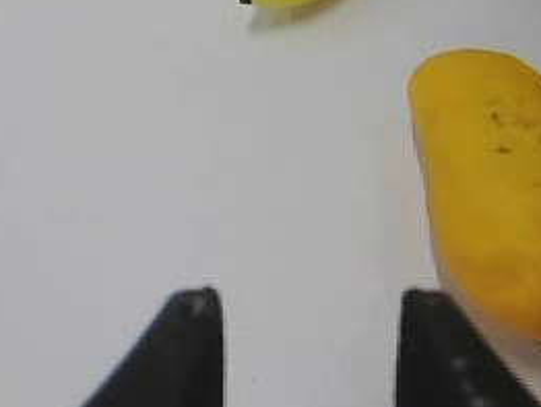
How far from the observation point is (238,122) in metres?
0.399

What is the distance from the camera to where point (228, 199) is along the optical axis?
0.381 meters

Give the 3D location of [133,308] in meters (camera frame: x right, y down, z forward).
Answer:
(-0.048, 0.036, 0.359)

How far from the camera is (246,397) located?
0.341 m

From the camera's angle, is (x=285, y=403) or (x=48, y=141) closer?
(x=285, y=403)

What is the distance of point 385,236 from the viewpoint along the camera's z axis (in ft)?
1.215

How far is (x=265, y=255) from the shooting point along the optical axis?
36.8 centimetres

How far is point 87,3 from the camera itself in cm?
43.8

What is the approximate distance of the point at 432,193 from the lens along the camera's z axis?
13.75 inches

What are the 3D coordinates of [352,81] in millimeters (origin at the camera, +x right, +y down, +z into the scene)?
(33, -49, 409)

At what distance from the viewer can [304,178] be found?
0.384 m

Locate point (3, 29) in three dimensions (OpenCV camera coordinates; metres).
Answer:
(-0.115, -0.074, 0.432)

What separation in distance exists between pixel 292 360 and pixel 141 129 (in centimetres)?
11.3

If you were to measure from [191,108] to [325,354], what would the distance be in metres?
0.116

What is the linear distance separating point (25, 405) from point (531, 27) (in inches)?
9.72

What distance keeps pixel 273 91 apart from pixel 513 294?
0.137 metres

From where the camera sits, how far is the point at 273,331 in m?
0.352

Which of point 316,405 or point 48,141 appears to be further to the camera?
point 48,141

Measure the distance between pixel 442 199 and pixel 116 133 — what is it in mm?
134

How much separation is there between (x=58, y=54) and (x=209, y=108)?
0.071 metres
